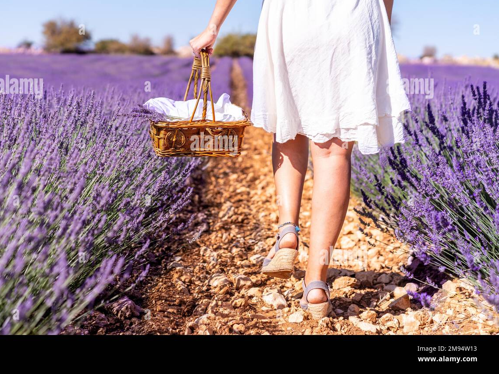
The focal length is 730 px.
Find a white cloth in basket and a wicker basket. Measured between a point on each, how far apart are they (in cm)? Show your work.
White cloth in basket: at (188, 106), depth ≈ 228.1 cm
Wicker basket: at (200, 128), depth ≈ 211.3 cm
Difference in the image plane ≈ 8.5 cm
Depth difference = 228.1 - 211.3 = 16.8 cm
Straight-line distance = sqrt(difference in the image plane^2 + depth difference^2) = sqrt(8.5^2 + 16.8^2) = 18.8 cm
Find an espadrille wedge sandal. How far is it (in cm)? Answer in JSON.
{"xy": [282, 255], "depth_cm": 209.2}
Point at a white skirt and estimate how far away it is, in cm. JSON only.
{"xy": [327, 64], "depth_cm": 199.8}
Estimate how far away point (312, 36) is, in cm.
199.6
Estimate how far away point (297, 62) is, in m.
2.03
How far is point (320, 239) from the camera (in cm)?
204.8
